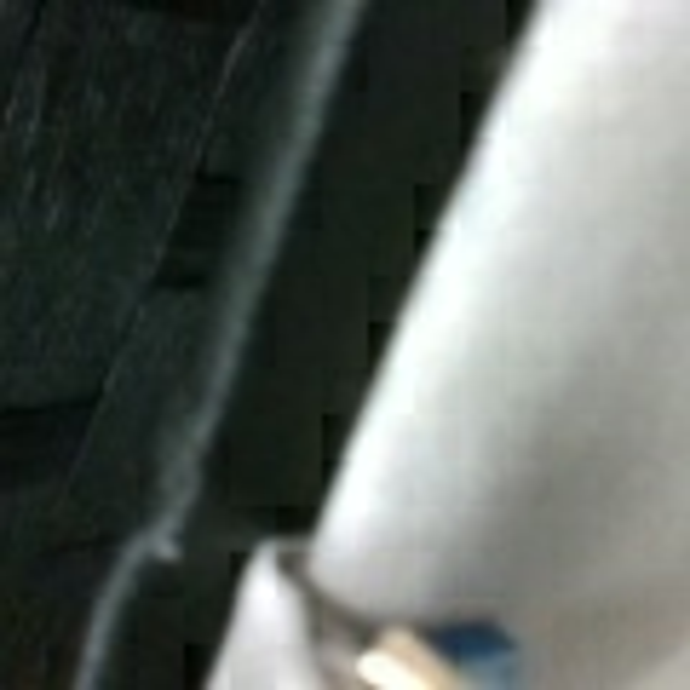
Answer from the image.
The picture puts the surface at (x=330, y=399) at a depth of 260 millimeters.
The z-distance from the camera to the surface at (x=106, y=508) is 238 millimeters.
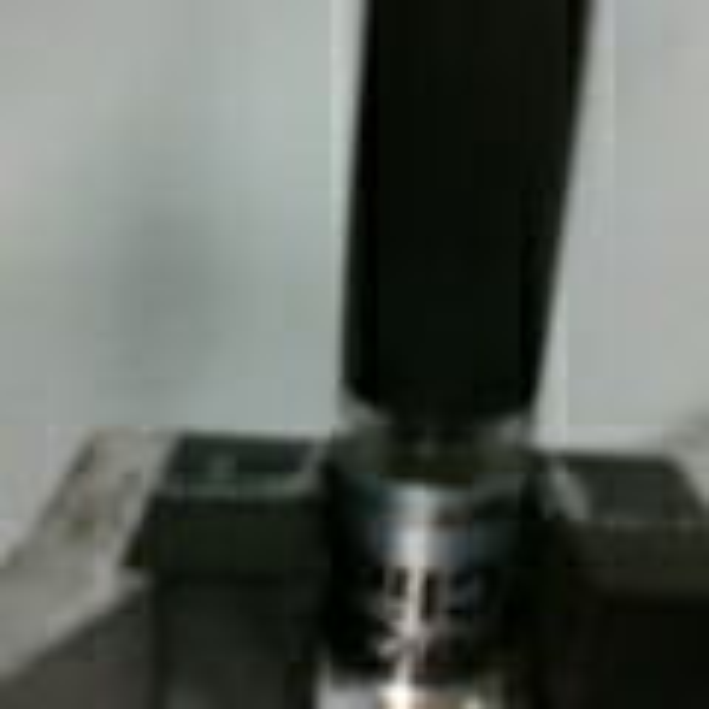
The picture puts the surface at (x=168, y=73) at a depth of 164 millimeters.
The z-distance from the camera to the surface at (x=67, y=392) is 194 millimeters.
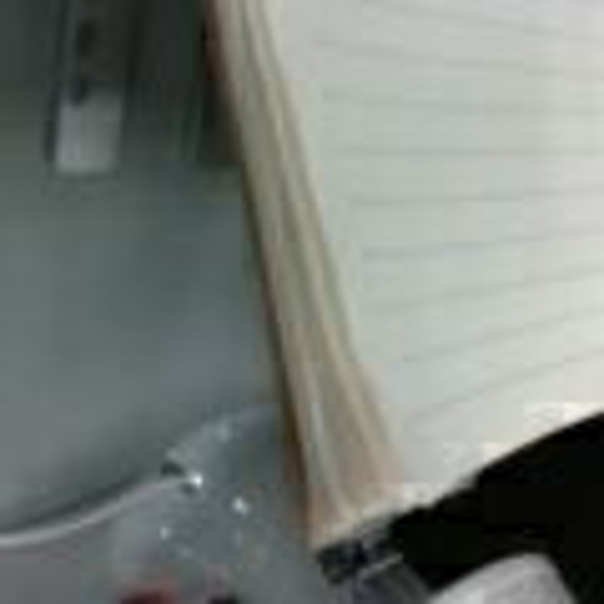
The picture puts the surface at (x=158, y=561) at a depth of 404 millimeters.
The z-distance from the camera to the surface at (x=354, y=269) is 108 millimeters.
